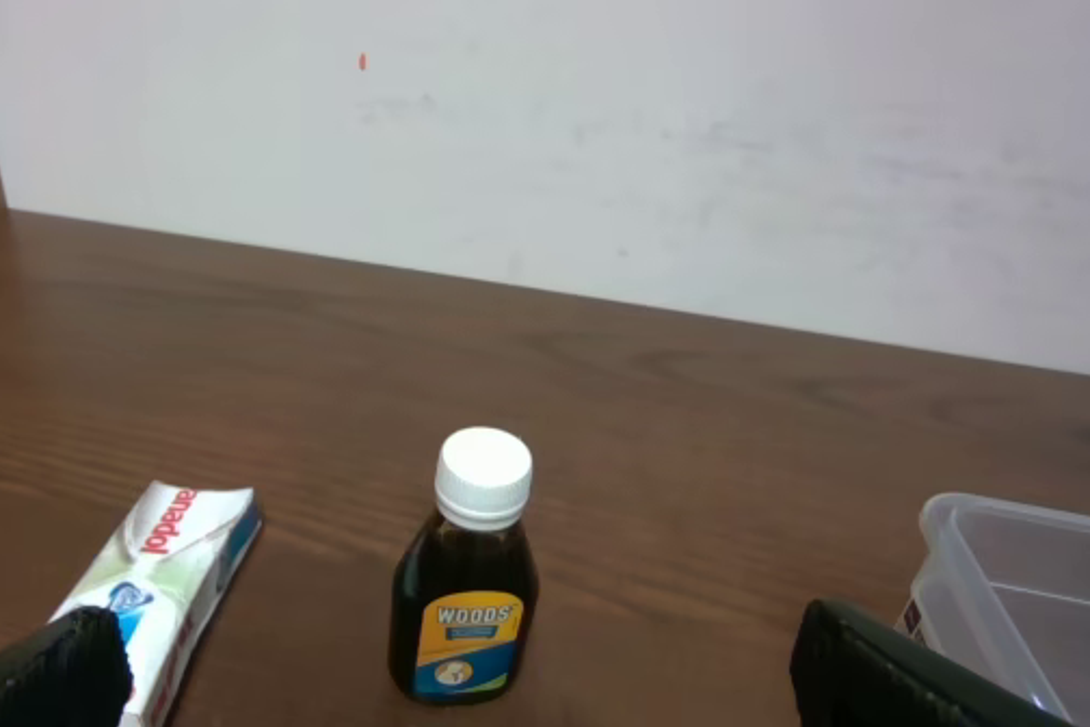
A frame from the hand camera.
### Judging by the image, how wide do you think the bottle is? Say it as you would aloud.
two inches

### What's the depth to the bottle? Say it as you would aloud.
nine inches

